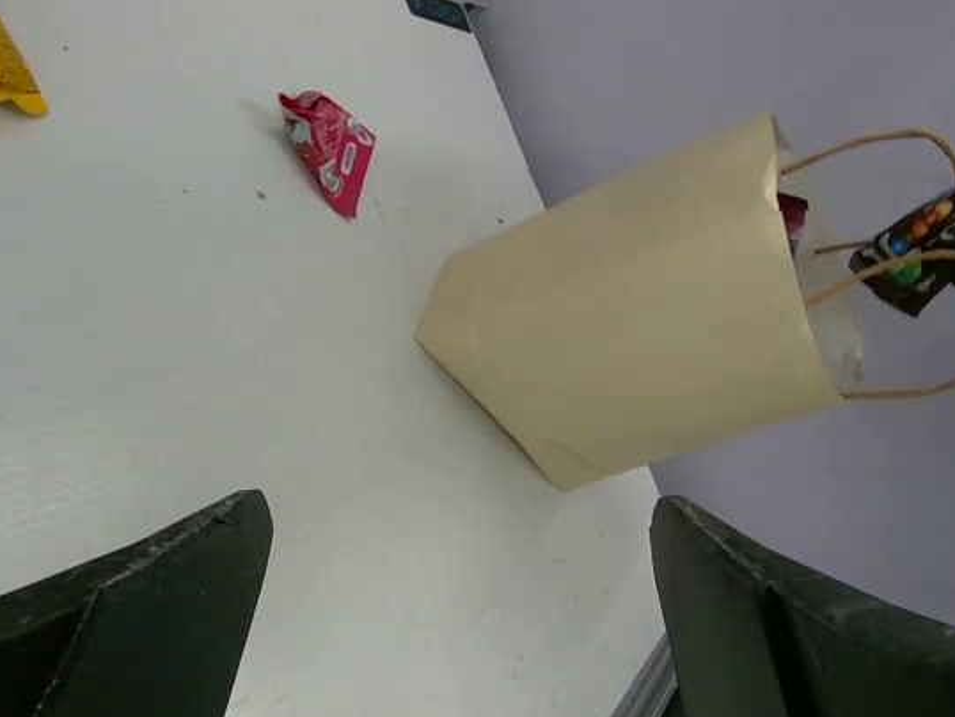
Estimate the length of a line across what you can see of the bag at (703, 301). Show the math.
Real span ~ 19.1 cm
Edge pixels: (659, 160), (744, 429)
Span in pixels = sqrt((744 - 659)**2 + (429 - 160)**2) = 282 px
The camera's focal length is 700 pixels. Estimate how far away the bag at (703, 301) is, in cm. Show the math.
Depth = focal length * real span / span in pixels = 700 * 19.1 / 282 = 47.4 cm
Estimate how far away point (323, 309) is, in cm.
47.0
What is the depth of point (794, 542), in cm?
79.4
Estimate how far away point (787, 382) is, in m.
0.43
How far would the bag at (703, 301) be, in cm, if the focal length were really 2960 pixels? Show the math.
Depth = focal length * real span / span in pixels = 2960 * 19.1 / 282 = 200.5 cm
